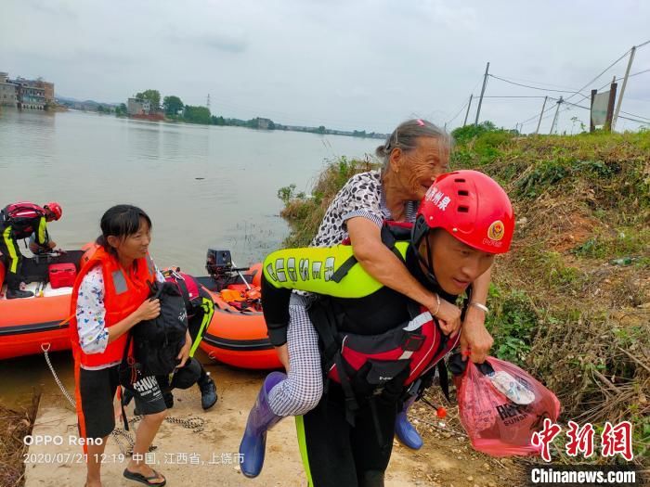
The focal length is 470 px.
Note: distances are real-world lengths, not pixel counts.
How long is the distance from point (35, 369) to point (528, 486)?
448cm

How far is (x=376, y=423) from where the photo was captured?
1.69 m

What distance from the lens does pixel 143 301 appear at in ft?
7.76

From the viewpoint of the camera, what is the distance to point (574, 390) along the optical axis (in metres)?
3.24

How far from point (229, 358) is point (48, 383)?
1.70 meters

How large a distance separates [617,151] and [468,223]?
23.5 feet

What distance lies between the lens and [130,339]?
233 centimetres

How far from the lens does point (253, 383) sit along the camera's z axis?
175 inches

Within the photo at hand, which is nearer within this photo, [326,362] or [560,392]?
[326,362]

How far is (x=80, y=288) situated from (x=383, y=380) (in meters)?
1.51

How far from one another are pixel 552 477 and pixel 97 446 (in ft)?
8.62

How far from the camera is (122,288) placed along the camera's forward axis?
7.44 feet

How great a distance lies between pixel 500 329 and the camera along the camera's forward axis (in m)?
3.84

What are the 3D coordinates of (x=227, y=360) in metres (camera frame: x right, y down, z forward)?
(-0.94, 1.14, 4.56)

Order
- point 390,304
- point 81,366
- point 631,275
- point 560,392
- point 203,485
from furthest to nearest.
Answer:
point 631,275 > point 560,392 > point 203,485 > point 81,366 > point 390,304

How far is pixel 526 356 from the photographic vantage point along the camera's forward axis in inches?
139

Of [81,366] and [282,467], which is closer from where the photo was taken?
[81,366]

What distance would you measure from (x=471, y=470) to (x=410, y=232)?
2123mm

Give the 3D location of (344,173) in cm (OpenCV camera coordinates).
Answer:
(40, -140, 945)

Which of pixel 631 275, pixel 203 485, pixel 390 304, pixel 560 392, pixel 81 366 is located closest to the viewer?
pixel 390 304

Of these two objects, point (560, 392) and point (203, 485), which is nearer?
point (203, 485)

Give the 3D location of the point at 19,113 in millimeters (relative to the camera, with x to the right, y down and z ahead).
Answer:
(-33802, -14406, 51938)

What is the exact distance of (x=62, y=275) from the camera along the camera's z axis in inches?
203
